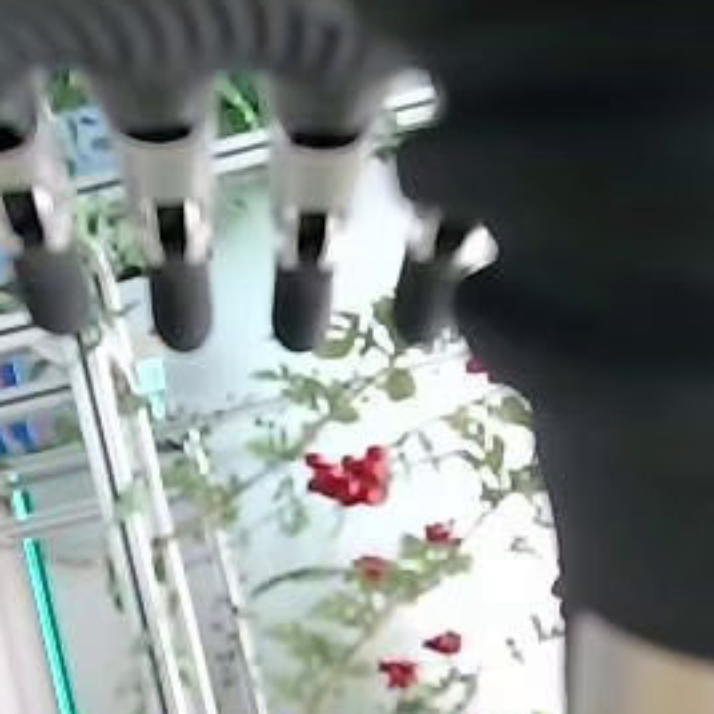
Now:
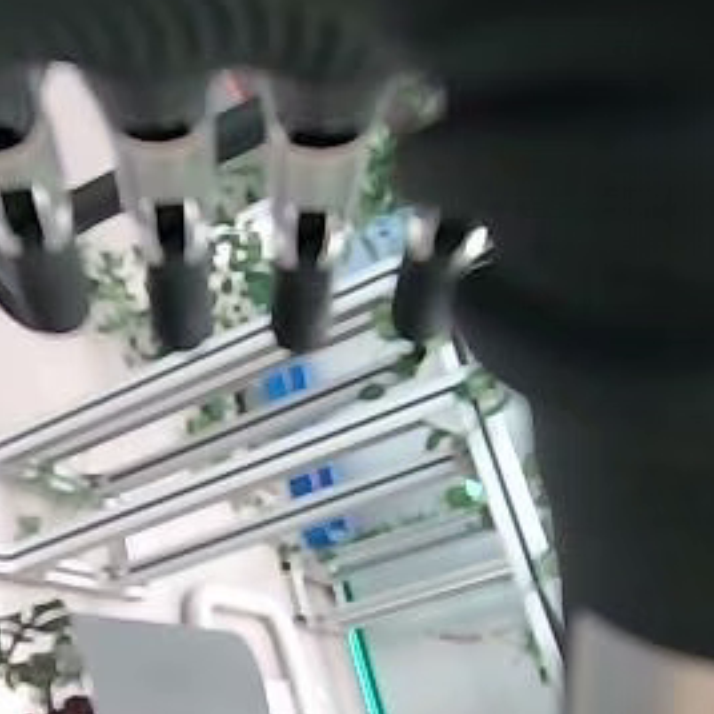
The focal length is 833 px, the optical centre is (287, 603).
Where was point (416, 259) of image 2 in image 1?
on the gripper
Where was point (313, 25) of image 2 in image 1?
on the gripper
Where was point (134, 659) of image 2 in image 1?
out of view
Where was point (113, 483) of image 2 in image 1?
out of view
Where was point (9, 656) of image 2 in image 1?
out of view
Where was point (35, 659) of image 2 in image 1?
out of view
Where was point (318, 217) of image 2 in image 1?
on the gripper
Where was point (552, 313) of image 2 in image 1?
on the gripper
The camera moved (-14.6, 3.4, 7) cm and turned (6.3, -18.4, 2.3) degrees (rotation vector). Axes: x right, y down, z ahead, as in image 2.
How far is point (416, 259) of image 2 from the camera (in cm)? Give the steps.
Same point in image 1: it moves with the camera, so can't triangulate
Depth by eye ~ 13.9 cm
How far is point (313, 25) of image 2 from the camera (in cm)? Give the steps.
Same point in image 1: it moves with the camera, so can't triangulate
Depth by eye ~ 6.8 cm
